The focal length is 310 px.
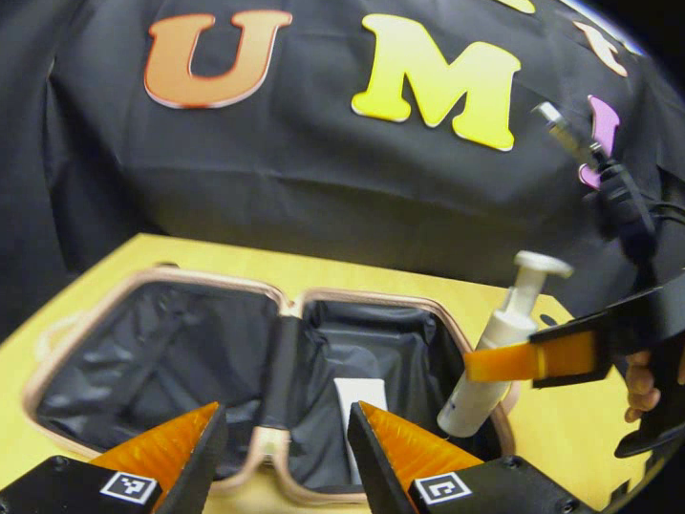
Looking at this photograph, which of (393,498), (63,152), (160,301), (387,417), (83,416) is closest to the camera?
(393,498)

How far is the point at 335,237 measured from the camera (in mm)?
606

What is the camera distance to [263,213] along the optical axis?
0.571 m

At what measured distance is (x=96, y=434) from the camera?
150mm

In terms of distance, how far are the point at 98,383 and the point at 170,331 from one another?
114mm

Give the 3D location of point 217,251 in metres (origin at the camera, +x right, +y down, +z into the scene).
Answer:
(-0.250, -0.015, 0.571)

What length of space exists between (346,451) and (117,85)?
81.2cm

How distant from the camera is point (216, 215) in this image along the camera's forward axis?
56.3 centimetres

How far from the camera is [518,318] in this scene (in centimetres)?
21.1

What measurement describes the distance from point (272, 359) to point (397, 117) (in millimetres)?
508

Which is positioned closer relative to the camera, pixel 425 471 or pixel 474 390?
pixel 425 471

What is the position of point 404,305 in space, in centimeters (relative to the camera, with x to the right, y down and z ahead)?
(8.8, 7.5, 41.2)

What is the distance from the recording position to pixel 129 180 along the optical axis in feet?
1.649

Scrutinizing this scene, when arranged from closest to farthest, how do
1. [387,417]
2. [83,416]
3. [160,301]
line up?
[387,417] < [83,416] < [160,301]

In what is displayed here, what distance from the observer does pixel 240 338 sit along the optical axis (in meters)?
0.307

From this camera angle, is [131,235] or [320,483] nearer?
[320,483]

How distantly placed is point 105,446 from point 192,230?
0.509 m

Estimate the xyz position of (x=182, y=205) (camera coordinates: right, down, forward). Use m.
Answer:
(-0.318, -0.125, 0.546)

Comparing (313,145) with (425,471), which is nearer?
(425,471)

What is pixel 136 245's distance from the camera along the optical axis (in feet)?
1.728

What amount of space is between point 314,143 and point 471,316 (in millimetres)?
467

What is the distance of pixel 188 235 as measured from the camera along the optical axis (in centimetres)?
57.7

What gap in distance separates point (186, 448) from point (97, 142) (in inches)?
27.47
